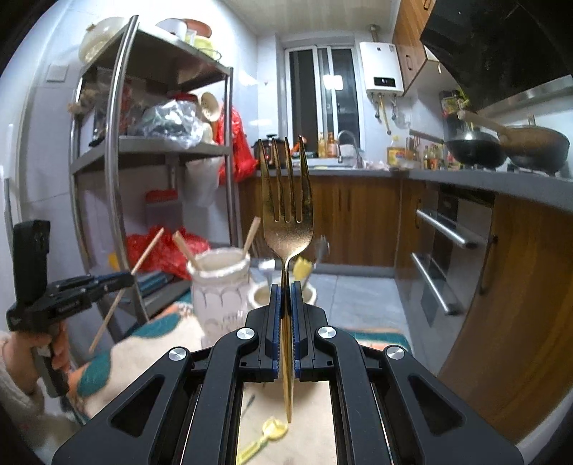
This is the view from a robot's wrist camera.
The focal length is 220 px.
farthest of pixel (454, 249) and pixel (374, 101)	pixel (374, 101)
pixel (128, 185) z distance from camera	742 mm
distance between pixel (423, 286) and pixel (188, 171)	1216 mm
